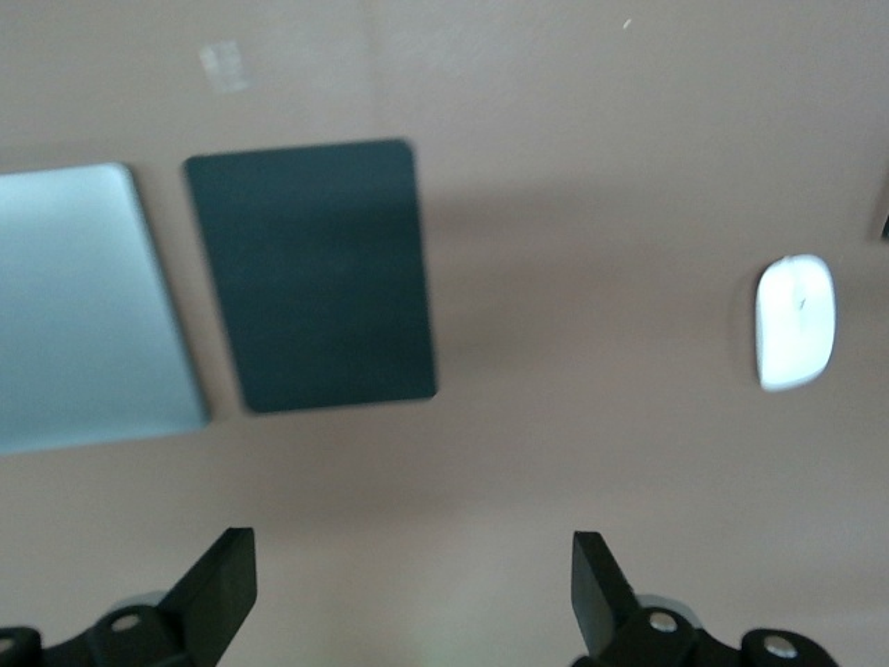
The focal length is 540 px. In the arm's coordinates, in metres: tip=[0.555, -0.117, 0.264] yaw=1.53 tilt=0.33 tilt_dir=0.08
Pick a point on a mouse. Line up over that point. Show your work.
Mouse: at (795, 320)
Going straight down, the gripper lands at: (418, 277)
Gap right in the picture: about 0.304 m
Gap up in the picture: about -0.043 m
Picture right, in the arm's axes = (cos(yaw), sin(yaw)) = (cos(1.53), sin(1.53)) = (0.041, 0.999)
Picture up, in the arm's axes = (-sin(yaw), cos(yaw)) = (-0.999, 0.041)
Move = gap right * picture right + gap up * picture up = 0.304 * (0.041, 0.999) + (-0.043) * (-0.999, 0.041) = (0.055, 0.302) m
New position = tip + move = (0.555, -0.117) + (0.055, 0.302) = (0.610, 0.185) m
Distance to move = sqrt(0.055^2 + 0.302^2) = 0.307 m
Lined up already (within 0.02 m)? 0.307 >= 0.02, so no
